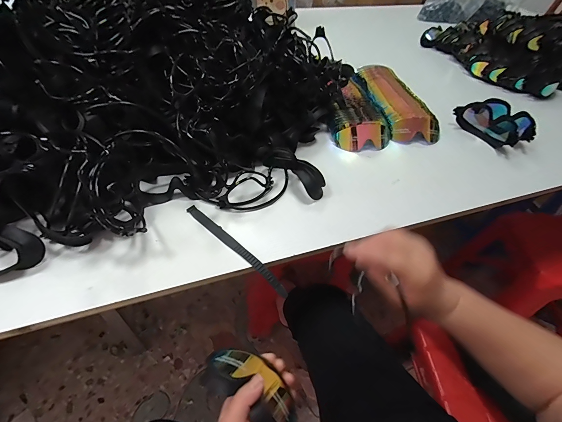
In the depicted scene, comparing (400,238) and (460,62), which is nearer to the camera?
(400,238)

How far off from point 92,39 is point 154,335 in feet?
3.123

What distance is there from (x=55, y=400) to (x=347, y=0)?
2.933 metres

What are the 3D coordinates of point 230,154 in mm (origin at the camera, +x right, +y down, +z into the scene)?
(-88, -99, 534)

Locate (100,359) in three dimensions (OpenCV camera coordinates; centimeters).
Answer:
(-61.4, 50.6, 104.3)

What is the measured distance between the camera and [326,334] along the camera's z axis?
21.86 inches

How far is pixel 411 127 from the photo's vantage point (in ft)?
2.202

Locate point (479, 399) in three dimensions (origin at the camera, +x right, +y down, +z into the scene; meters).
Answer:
(0.415, 0.392, 0.639)

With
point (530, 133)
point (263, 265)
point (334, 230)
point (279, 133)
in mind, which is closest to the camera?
point (263, 265)

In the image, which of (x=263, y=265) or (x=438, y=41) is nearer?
(x=263, y=265)

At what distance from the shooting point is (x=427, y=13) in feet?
4.271

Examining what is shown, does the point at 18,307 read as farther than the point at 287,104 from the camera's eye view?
No

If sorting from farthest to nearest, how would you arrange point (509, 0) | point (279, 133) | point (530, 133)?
point (509, 0) > point (530, 133) > point (279, 133)

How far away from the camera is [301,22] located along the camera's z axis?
1373 millimetres

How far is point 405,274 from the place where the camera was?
360mm

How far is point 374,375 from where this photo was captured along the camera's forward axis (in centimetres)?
51.2

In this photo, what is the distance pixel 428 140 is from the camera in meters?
0.689

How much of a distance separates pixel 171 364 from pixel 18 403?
0.450 meters

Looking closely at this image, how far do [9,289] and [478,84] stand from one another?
1189 mm

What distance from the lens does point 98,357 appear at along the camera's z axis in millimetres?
1046

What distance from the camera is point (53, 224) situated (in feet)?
1.432

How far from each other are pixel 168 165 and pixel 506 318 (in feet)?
1.775

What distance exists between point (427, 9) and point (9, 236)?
1.603 metres
